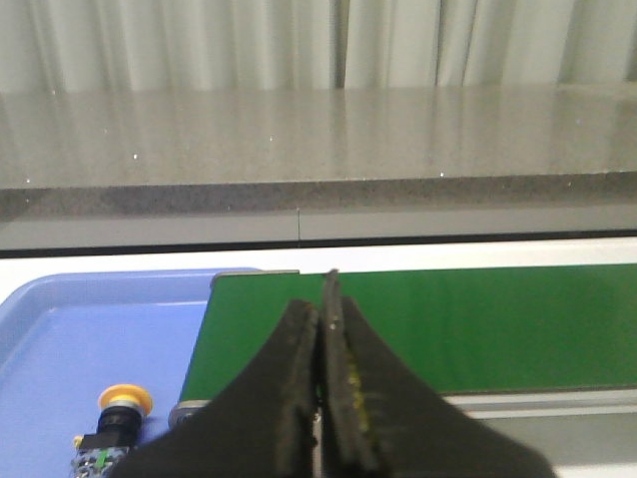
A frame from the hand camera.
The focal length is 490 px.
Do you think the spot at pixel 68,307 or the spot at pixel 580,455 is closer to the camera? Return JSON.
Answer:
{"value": "spot at pixel 580,455"}
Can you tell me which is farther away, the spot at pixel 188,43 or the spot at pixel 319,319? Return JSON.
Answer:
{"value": "spot at pixel 188,43"}
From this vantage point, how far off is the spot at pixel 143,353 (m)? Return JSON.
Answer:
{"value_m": 0.455}
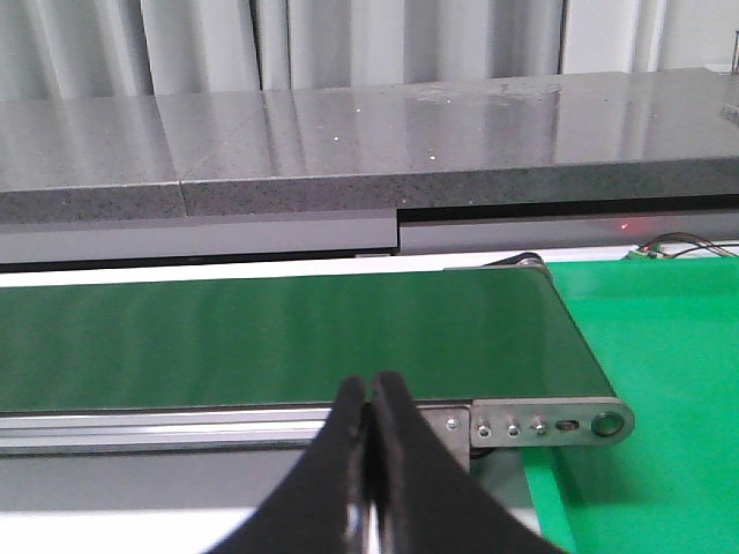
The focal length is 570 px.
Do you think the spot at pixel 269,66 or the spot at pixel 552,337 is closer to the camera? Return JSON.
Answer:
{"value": "spot at pixel 552,337"}
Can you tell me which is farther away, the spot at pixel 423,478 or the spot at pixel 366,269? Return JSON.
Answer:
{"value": "spot at pixel 366,269"}
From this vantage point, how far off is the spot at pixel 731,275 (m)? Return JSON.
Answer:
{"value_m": 0.500}
